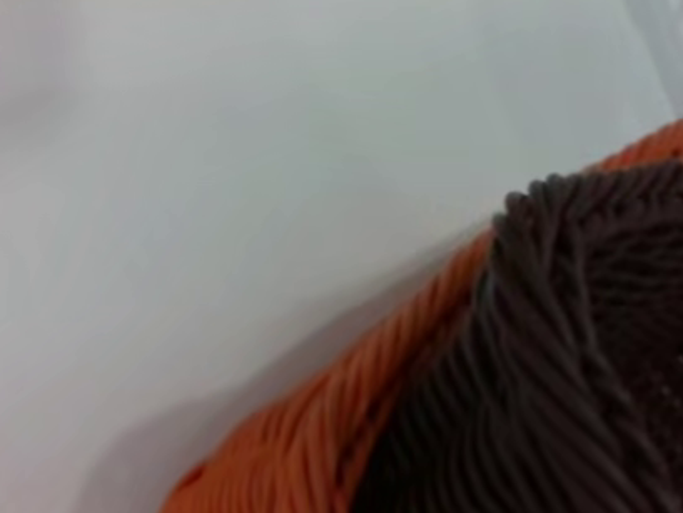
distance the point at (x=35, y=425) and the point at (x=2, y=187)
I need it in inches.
approximately 2.2 inches

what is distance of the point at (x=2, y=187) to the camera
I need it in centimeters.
approximately 25.0 centimeters

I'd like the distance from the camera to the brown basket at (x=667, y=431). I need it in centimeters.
approximately 40.1 centimeters

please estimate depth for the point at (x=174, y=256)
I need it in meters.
approximately 0.284 meters

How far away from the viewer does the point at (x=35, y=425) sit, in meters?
approximately 0.249 meters

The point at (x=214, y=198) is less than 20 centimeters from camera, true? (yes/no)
no

